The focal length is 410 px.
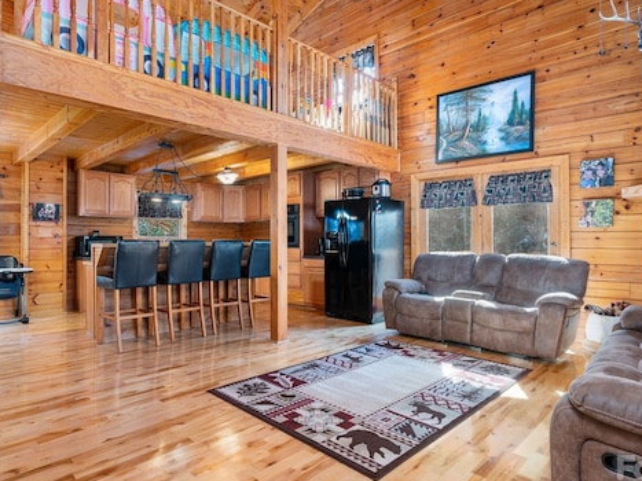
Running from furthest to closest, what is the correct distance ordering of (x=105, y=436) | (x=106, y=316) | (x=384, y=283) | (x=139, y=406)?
(x=384, y=283)
(x=106, y=316)
(x=139, y=406)
(x=105, y=436)

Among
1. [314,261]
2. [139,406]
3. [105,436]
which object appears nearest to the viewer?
[105,436]

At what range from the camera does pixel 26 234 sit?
6185mm

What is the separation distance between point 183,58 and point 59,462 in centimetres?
311

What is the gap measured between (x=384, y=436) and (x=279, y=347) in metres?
2.05

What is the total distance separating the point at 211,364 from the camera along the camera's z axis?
3.52m

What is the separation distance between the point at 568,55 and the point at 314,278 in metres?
4.35

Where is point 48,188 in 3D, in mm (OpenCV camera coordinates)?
(-4280, -810, 6404)

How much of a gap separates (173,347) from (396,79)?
4.78 meters

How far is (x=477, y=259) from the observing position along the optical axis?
4664 millimetres

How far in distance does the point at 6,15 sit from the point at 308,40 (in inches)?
184

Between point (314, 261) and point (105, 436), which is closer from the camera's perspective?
point (105, 436)

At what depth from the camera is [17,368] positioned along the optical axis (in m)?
3.42

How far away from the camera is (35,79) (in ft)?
8.83

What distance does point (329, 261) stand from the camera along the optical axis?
18.8 ft

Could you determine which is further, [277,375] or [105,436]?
[277,375]

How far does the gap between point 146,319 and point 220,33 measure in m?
3.20

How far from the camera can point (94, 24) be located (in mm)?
2965

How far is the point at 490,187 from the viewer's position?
512 cm

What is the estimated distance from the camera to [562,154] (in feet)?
15.0

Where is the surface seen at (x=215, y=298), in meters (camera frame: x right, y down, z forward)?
(-1.34, 0.74, 5.17)

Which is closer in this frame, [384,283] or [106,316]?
[106,316]

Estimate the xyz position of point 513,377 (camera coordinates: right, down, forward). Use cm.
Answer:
(151, 108, 321)
